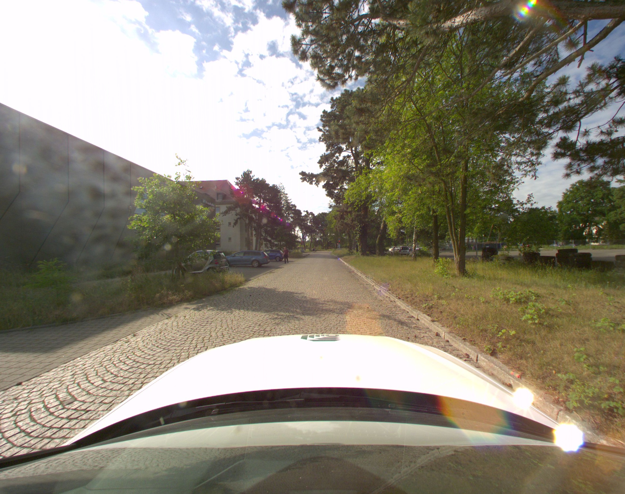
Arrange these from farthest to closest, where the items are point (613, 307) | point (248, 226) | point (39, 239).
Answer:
point (248, 226)
point (39, 239)
point (613, 307)

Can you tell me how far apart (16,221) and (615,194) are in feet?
413

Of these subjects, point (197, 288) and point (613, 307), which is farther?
point (197, 288)

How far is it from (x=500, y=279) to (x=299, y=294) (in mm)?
7178

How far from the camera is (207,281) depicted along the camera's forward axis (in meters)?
8.52

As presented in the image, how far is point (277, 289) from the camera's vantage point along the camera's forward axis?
29.1 ft

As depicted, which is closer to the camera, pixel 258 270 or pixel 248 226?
pixel 258 270

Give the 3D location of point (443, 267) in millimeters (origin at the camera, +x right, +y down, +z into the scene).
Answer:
(5411, 935, 10001)

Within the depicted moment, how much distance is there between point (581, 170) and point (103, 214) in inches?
1155

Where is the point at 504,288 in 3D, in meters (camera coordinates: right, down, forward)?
(5.00, 1.13, 6.25)

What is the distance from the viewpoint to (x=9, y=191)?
1410 centimetres

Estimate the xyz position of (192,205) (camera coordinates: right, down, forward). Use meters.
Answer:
(-5.46, -1.72, 10.26)

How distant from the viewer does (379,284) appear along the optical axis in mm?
9303

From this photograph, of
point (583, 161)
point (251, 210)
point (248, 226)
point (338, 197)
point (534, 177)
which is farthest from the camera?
point (251, 210)

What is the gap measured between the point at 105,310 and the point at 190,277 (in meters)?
4.34

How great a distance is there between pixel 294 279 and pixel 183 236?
5.31 meters

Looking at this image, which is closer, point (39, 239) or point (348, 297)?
point (348, 297)

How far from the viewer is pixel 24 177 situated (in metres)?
14.7

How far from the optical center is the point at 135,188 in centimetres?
1016

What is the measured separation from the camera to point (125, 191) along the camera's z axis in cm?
2247

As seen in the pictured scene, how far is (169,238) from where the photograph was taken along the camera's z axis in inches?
359

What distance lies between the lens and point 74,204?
17671 mm

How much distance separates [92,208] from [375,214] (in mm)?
31897
